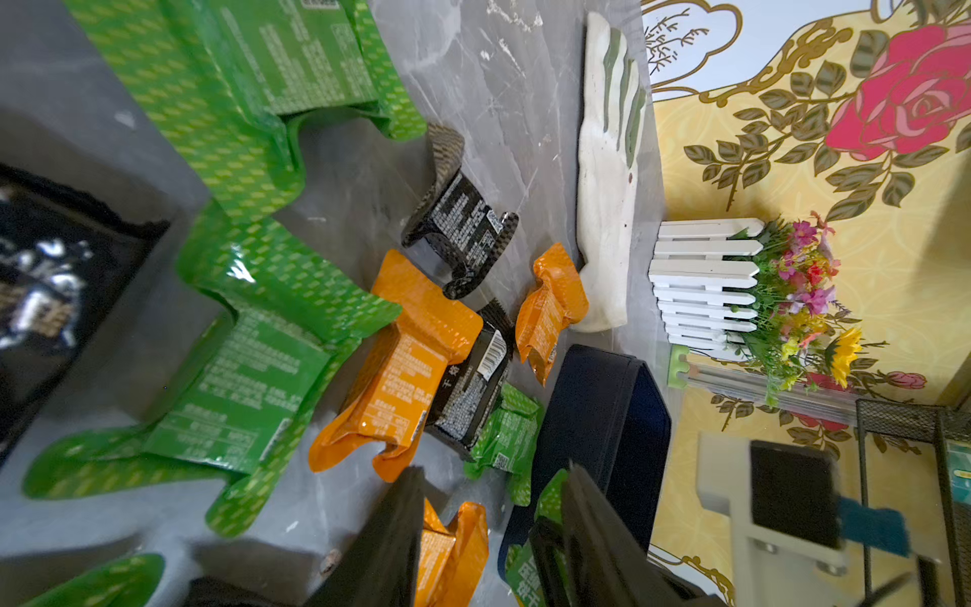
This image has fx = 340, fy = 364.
How far is the orange packet @ (452, 547) in front of your fingers, counting only the gripper's forward direction?
a. 84 millimetres
b. 23 millimetres
c. 44 millimetres
c
According to the camera on the gripper, do we move up or down to point at the orange packet @ (452, 547)?
a. up
b. down
b
